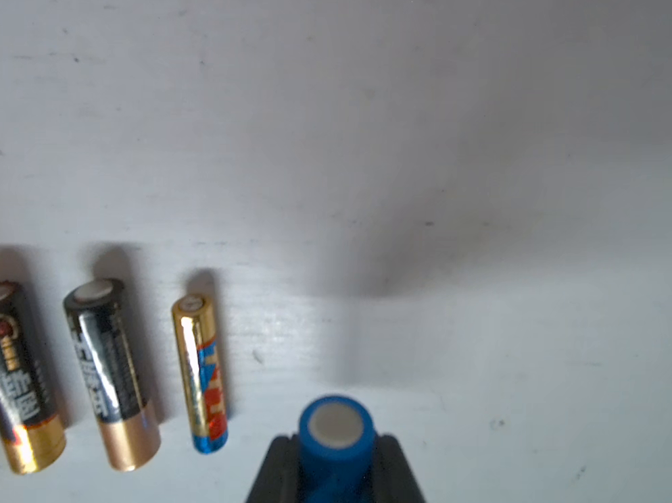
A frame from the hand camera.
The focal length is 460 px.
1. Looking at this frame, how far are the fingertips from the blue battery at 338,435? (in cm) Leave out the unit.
1.7
